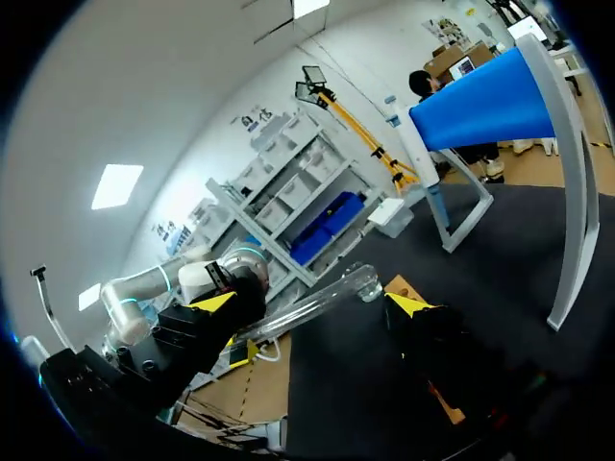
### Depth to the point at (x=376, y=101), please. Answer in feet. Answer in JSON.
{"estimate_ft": 7.2}

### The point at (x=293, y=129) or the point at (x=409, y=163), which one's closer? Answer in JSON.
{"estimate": "point at (x=293, y=129)"}

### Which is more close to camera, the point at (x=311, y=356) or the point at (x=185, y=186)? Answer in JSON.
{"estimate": "point at (x=311, y=356)"}

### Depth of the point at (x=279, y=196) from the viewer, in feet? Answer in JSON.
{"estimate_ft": 6.2}

